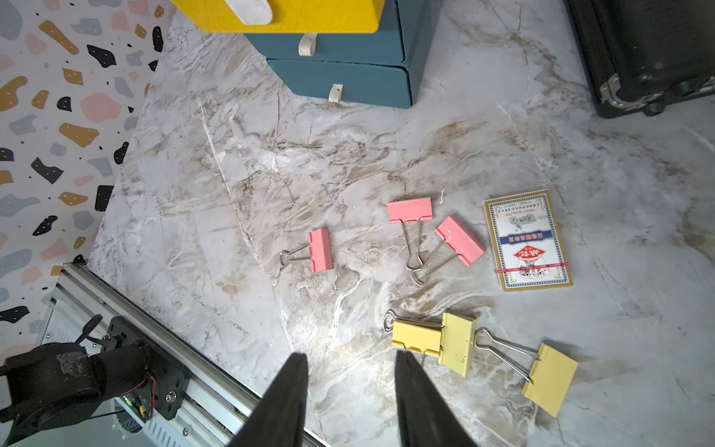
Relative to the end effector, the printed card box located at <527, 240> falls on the right.
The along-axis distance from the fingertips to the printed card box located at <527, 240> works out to 0.15 metres.
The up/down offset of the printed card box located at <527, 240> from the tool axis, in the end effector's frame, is 0.04 metres down.
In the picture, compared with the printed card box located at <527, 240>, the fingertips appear lower.
